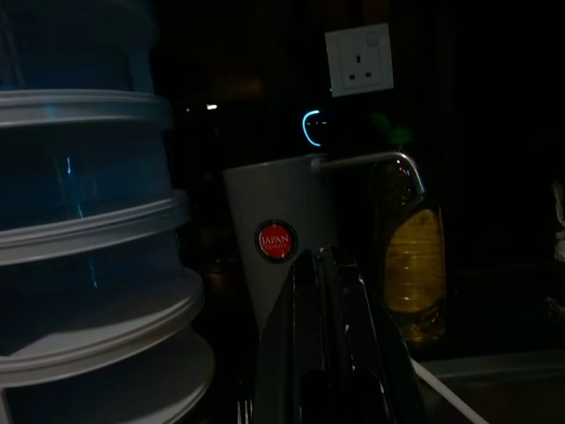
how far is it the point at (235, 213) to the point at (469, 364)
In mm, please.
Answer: Approximately 321mm.
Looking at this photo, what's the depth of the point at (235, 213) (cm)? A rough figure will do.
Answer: Approximately 39cm.
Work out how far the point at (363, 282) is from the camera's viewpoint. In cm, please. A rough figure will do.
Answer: Approximately 8cm.
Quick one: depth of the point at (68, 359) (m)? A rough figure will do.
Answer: Approximately 0.28m.
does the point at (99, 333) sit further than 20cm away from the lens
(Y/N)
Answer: Y.
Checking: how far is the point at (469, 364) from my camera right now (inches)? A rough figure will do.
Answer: Approximately 16in.
